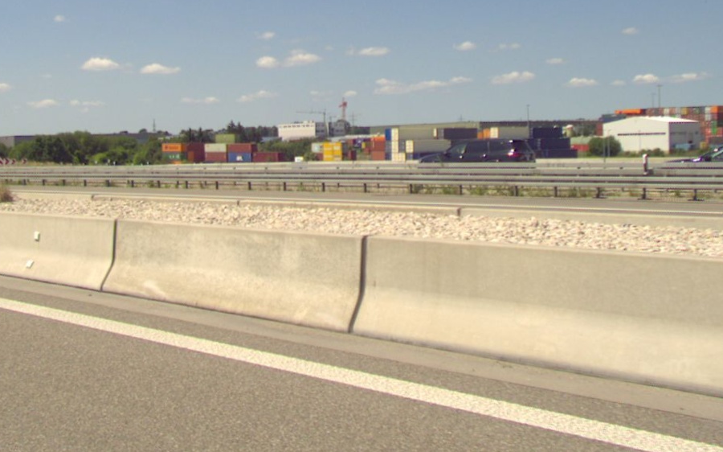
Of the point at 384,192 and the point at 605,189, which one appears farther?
the point at 384,192

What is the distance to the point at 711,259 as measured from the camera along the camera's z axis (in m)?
5.34

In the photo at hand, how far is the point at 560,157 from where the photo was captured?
32.9 meters

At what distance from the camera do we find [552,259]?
595 centimetres

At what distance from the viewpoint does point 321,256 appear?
7.19 meters

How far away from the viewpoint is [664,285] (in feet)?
18.1

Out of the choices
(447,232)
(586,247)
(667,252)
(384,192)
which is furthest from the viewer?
(384,192)

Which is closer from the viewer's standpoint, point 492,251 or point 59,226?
point 492,251

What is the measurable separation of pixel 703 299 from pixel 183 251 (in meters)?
4.93

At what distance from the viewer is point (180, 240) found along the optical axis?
27.1ft

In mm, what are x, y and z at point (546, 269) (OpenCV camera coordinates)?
(1316, 288, 5975)

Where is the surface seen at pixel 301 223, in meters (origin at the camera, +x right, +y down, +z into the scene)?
(-0.68, -0.03, 8.89)

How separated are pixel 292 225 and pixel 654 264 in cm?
401

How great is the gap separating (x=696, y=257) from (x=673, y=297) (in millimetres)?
290

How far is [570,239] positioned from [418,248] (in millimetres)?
1346

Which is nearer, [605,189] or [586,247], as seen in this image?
[586,247]

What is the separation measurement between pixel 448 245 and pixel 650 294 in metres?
1.55

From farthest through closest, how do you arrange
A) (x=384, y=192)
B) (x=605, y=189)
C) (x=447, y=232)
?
(x=384, y=192) > (x=605, y=189) > (x=447, y=232)

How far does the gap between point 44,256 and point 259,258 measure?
372 cm

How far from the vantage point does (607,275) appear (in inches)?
225

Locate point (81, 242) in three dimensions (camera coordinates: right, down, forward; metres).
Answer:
(-3.35, 0.20, 9.35)

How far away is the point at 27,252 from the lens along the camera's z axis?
9.98 m

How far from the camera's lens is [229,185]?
3883 centimetres
